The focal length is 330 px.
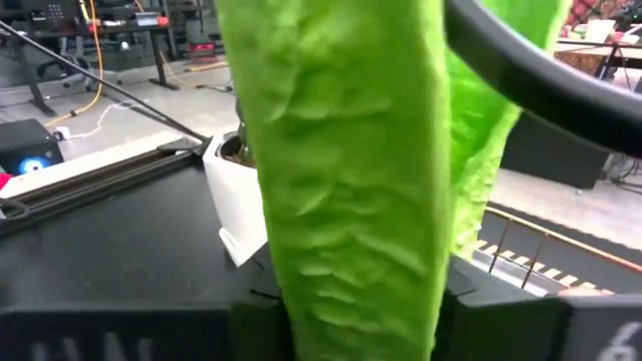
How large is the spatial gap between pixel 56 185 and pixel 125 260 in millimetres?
226

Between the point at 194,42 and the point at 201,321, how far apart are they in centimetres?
489.3

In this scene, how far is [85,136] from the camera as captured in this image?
262.2 centimetres

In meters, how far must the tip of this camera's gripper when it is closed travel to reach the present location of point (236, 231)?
0.256

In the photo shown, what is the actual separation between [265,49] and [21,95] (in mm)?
4641

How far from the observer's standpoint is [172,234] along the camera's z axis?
425 millimetres

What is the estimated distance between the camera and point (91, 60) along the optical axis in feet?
11.449

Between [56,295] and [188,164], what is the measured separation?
0.972ft

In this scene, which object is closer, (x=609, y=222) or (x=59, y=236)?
(x=59, y=236)

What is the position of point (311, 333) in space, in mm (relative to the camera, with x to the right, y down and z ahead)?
(-1, 30, 63)

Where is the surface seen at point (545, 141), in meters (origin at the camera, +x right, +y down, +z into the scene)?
(1.492, -0.237, 2.122)

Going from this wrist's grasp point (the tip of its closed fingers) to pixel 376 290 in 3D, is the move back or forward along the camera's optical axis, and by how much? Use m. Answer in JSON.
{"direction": "back", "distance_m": 0.052}

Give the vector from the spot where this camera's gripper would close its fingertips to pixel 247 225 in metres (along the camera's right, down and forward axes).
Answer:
(-0.082, 0.029, 0.216)

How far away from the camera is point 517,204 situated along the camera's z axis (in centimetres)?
193.6

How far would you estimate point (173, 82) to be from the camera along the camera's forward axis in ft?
13.043

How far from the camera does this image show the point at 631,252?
5.156 ft

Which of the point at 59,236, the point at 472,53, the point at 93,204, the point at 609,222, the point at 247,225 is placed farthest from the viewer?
the point at 609,222

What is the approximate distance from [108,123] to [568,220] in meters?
3.548

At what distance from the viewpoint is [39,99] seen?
3139mm

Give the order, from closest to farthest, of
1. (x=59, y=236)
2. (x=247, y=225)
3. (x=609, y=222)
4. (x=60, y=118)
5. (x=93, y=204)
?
1. (x=247, y=225)
2. (x=59, y=236)
3. (x=93, y=204)
4. (x=609, y=222)
5. (x=60, y=118)

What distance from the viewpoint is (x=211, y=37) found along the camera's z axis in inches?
173.76

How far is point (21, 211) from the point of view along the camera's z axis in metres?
0.436

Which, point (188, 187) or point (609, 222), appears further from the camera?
point (609, 222)

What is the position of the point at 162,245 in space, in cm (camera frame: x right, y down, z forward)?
(-19.6, 8.4, 40.5)

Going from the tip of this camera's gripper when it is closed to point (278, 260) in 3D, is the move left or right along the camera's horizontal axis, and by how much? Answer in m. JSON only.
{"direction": "left", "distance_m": 0.018}

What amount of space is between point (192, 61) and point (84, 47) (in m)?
1.242
